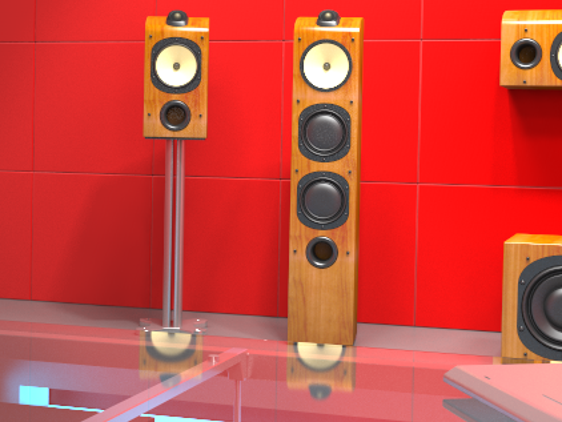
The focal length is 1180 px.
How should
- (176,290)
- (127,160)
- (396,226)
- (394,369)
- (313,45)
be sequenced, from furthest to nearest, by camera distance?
(127,160), (396,226), (176,290), (313,45), (394,369)

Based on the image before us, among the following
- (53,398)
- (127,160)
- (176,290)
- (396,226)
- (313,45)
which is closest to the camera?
(53,398)

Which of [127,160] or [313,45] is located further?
[127,160]

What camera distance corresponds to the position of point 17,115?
4556mm

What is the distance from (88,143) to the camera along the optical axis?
4.48 metres

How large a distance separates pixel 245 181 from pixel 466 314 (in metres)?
0.92

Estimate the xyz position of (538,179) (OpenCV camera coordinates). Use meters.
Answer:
(0.87, -0.11, 4.00)

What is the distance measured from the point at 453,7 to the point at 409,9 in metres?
0.15

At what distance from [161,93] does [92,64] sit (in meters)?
0.78

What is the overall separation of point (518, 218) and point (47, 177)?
1.79 metres

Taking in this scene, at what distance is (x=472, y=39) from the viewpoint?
404cm

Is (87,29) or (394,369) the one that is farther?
(87,29)

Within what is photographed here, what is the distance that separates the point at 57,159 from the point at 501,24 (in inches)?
68.5

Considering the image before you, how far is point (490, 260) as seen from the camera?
406cm

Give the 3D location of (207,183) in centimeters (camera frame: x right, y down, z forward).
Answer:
(-27, -10, 435)

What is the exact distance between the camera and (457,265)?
4092mm

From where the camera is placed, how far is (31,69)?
453 centimetres

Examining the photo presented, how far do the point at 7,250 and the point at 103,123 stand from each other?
64 centimetres

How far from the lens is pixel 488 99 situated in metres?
4.03

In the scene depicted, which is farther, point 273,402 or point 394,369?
point 394,369

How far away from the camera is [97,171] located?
447 cm

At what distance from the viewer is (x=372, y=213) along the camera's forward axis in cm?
417

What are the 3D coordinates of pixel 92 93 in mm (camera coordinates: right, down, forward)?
(-715, -445, 4460)
